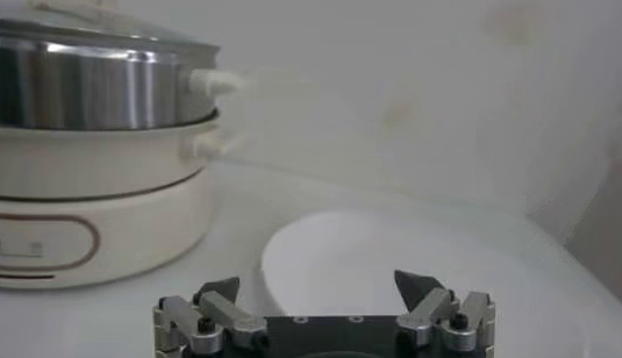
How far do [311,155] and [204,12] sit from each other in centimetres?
32.6

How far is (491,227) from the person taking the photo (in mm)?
632

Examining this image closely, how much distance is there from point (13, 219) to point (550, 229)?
2.688 ft

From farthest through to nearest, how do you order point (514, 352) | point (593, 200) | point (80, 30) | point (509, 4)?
point (593, 200) → point (509, 4) → point (514, 352) → point (80, 30)

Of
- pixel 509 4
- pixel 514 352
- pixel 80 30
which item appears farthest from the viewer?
pixel 509 4

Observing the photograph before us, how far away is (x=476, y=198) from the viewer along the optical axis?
724mm

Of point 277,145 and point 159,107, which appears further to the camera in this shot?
point 277,145

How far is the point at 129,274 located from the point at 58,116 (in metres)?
0.161

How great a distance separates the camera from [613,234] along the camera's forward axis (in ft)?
2.172

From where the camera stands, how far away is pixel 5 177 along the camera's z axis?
11.26 inches

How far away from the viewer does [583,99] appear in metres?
0.655

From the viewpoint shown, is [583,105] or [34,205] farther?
[583,105]

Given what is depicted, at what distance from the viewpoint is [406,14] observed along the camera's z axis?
65.3 centimetres

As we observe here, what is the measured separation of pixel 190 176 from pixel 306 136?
36.3 centimetres

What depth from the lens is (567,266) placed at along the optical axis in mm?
533

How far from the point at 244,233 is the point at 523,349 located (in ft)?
1.071

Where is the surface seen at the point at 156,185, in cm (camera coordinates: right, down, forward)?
(-14.4, 0.6, 35.1)

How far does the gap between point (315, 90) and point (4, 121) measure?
19.90 inches

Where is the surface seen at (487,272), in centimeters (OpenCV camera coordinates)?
(21.0, 11.1, 45.5)

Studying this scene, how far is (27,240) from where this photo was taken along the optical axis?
0.305m

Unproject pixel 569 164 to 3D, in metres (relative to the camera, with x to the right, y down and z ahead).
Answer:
(0.460, -0.025, 0.690)

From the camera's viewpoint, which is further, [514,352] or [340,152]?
[340,152]

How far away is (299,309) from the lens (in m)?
0.338
